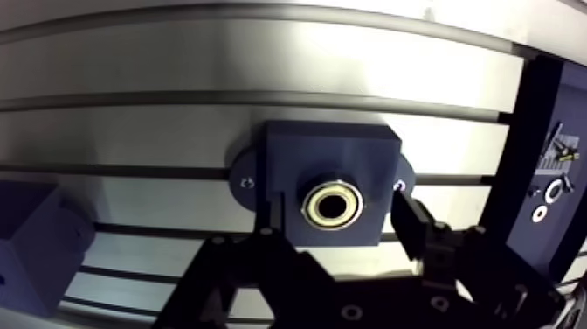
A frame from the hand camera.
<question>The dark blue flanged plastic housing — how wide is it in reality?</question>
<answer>I'd estimate 3.8 inches.</answer>
